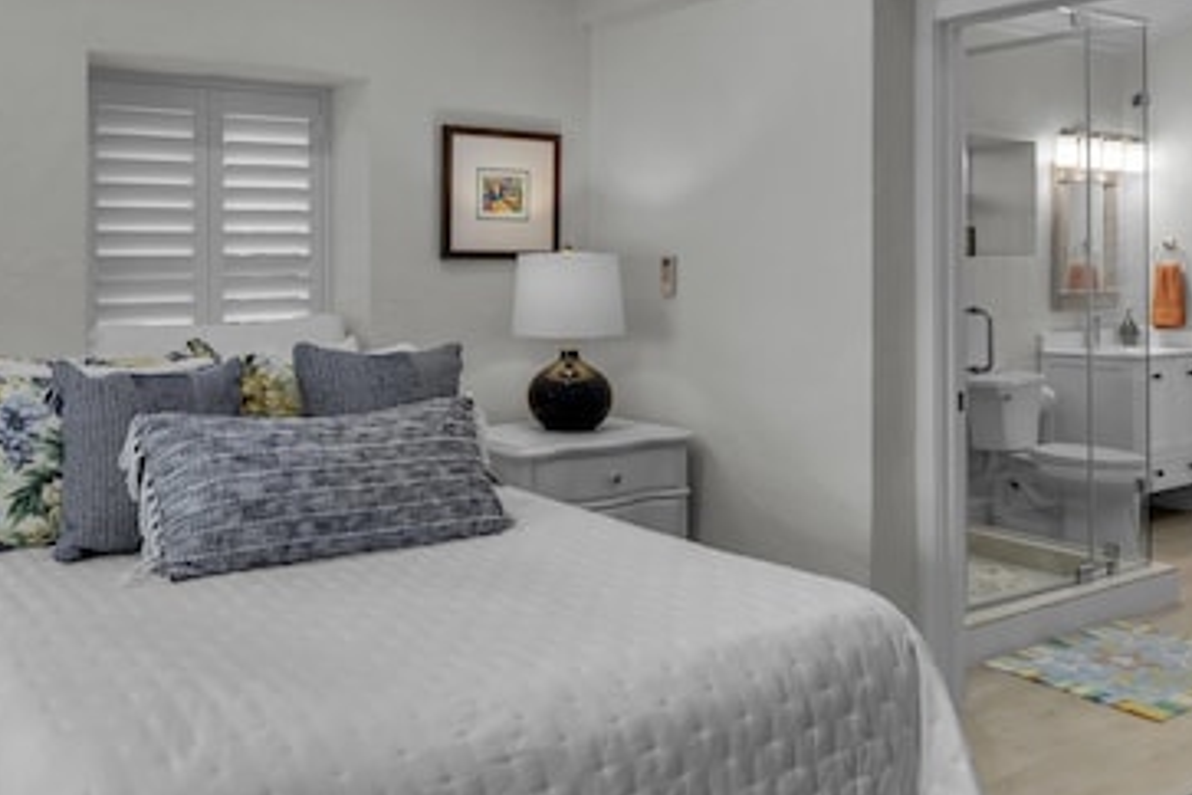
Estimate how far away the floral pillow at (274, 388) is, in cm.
287.3
